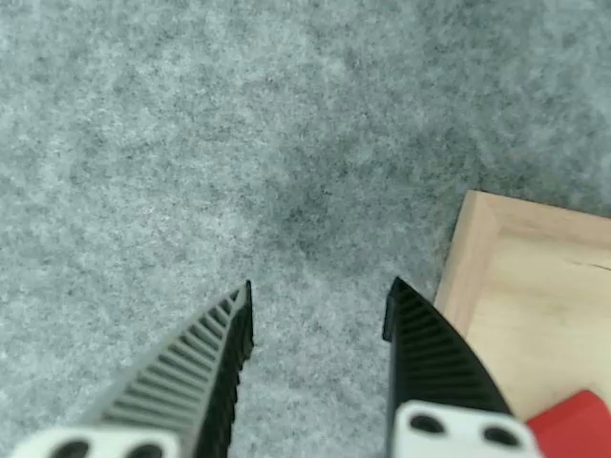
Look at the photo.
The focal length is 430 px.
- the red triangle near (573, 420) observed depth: 13.6 centimeters
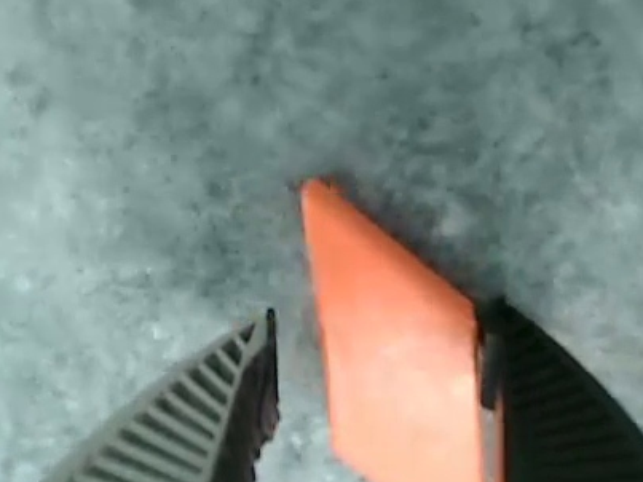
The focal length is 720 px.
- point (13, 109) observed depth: 10.9 centimeters
